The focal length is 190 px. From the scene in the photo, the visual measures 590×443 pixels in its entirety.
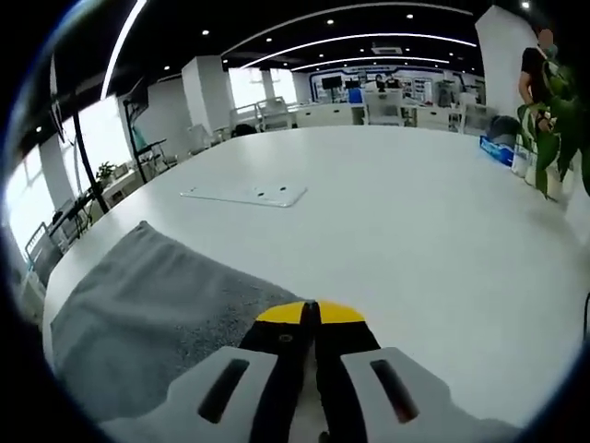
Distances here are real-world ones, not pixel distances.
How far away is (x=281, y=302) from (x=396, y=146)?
0.42 meters

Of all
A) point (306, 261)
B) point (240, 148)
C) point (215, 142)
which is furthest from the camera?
point (215, 142)

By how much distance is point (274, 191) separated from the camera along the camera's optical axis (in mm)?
287

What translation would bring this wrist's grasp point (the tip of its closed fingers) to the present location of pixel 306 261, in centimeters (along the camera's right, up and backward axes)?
(-1.0, 1.6, -3.4)

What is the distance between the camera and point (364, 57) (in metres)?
4.69

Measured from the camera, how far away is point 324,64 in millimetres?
5215

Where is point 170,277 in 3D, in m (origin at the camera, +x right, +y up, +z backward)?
(-0.142, -0.066, -0.161)

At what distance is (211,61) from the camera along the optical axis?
3.06 metres

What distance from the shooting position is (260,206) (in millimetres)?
256

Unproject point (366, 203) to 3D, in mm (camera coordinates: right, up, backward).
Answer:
(72, 13, -222)

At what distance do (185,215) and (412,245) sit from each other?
0.32 m

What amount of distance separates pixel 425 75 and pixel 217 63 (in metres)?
6.26

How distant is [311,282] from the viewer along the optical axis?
0.14 m

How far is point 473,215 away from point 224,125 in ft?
15.38

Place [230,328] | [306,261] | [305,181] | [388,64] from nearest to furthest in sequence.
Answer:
[230,328], [306,261], [305,181], [388,64]

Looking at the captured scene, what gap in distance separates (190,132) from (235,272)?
12.235 ft

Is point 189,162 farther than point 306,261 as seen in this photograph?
Yes

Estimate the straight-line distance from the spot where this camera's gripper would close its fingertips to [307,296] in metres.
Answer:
0.01

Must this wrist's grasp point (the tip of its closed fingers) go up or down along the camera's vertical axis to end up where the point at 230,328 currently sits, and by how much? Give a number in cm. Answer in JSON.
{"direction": "down", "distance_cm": 2.3}

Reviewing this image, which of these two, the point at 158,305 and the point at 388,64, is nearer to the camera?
the point at 158,305

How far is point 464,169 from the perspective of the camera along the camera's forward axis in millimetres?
265

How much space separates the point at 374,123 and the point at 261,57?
4732 millimetres

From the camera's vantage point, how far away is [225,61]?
3883 mm

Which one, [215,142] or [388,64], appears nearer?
[215,142]

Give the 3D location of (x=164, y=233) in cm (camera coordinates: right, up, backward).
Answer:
(-21.2, -2.9, -23.8)

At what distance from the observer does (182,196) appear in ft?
1.18

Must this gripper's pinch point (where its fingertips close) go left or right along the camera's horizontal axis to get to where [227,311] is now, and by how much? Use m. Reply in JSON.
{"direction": "left", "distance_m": 0.070}
